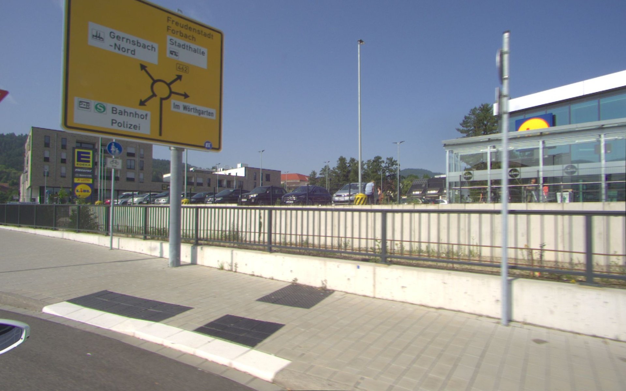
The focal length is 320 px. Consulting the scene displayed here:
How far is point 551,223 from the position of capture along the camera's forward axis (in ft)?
35.4

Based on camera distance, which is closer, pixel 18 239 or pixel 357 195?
pixel 18 239

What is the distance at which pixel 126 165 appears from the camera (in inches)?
391

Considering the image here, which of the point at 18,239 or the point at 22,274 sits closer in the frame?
the point at 22,274

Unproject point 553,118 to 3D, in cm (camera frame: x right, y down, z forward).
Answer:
(1429, -477, 1902)

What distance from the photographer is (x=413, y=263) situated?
10.5 metres

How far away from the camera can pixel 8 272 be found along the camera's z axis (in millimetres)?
6234

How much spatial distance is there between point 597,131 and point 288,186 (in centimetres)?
1301

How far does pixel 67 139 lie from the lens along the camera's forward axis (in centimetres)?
7241

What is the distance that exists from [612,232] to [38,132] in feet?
302

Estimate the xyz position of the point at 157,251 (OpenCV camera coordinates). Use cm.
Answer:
(-416, 127, 853)

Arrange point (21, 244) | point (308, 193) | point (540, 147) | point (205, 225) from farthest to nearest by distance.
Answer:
1. point (205, 225)
2. point (308, 193)
3. point (540, 147)
4. point (21, 244)

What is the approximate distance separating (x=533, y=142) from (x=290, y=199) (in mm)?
11317

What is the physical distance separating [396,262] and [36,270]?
9.36 metres

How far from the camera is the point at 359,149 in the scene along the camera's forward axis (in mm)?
16033

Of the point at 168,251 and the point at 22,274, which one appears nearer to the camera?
the point at 22,274

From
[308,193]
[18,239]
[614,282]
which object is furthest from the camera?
[308,193]

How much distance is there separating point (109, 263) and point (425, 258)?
955 centimetres

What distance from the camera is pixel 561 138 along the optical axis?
36.7 ft

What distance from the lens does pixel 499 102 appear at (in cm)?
367

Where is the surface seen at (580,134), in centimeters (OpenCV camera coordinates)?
(908, -218, 1088)

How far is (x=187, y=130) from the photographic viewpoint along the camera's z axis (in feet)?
23.8

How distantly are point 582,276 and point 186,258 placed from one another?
1008cm
